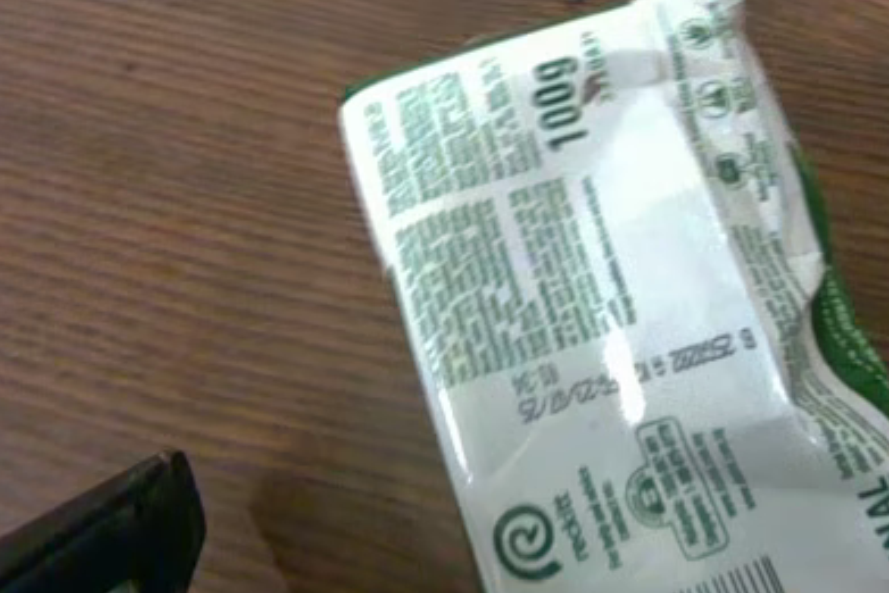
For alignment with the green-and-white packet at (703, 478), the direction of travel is right.
